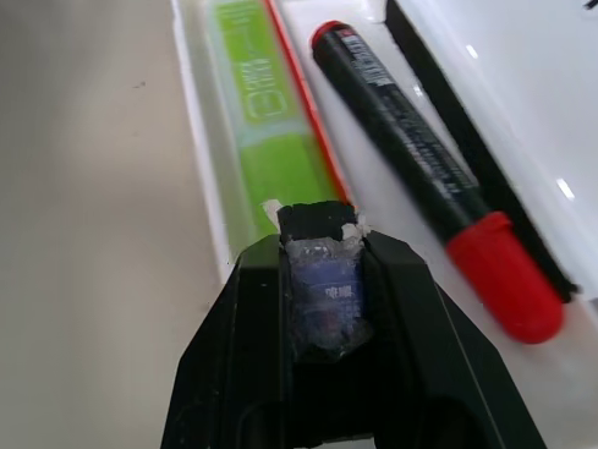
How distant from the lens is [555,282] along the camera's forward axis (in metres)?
0.12

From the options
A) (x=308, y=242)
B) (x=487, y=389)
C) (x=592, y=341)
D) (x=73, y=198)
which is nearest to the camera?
(x=487, y=389)

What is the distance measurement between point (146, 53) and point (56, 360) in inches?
4.65

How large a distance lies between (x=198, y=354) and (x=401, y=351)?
27 mm

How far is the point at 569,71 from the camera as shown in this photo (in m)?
0.13

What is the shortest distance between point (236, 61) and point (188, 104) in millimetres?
25

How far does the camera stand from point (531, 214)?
13.3 cm

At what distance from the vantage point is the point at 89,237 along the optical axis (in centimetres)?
14.4

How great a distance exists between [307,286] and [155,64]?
0.14m

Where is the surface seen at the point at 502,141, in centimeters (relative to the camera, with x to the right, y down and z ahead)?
(6.0, -2.5, 14.4)

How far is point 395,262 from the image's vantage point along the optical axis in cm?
7.8

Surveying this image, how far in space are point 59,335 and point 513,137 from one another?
141 mm

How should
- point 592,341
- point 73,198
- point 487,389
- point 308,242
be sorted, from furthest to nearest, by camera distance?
point 73,198 → point 592,341 → point 308,242 → point 487,389

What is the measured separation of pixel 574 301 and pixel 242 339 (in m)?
0.10

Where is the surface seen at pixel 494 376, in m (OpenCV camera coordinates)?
(0.025, 0.020, 0.064)

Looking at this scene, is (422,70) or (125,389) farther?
(422,70)

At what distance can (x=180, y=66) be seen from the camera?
0.591 feet

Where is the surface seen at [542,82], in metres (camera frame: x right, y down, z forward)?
(0.068, -0.040, 0.135)

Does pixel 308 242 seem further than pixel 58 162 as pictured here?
No

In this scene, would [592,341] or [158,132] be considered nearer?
[592,341]

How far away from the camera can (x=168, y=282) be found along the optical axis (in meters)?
0.14

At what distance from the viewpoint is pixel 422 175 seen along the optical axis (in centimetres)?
14.1

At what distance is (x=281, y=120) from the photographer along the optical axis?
15.3 centimetres
